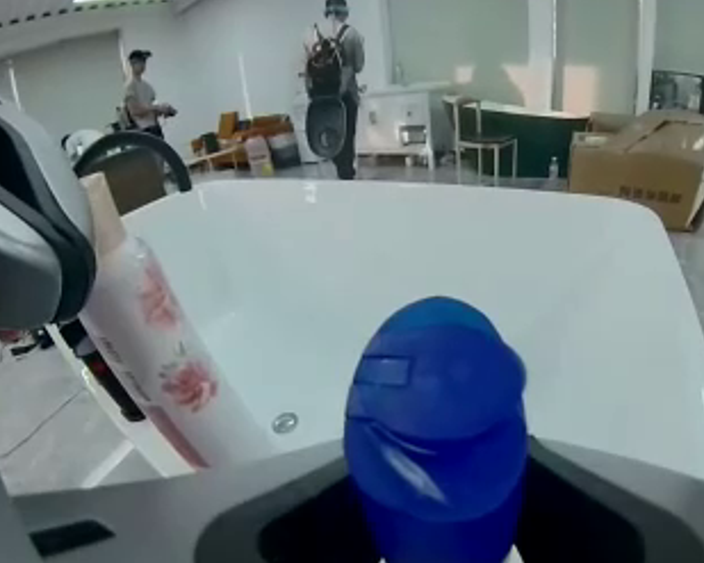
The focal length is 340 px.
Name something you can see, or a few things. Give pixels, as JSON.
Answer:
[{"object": "bottle", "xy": [438, 454]}]

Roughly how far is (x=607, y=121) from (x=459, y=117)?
1.18 m

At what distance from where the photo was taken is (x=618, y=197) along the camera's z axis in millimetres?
1526

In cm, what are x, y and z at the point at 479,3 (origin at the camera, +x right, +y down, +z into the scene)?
(107.5, -277.5, 267.6)

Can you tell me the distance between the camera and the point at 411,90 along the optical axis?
10.070ft

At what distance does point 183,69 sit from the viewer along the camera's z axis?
579.1cm

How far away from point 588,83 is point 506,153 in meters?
1.21

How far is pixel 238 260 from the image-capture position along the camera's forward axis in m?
1.27

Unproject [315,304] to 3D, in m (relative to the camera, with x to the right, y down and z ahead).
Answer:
(-0.116, 0.071, 1.122)

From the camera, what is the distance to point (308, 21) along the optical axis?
152.34 inches

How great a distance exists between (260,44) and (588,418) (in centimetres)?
568.6

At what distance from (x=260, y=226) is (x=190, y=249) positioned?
289 mm

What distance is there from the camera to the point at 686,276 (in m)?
1.08

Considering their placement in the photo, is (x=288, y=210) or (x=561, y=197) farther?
(x=288, y=210)

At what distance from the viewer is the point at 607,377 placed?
15.87 inches

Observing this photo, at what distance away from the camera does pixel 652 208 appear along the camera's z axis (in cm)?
142.2

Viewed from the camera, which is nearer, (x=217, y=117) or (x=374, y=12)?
(x=374, y=12)

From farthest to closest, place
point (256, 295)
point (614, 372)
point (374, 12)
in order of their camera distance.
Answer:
point (374, 12), point (256, 295), point (614, 372)
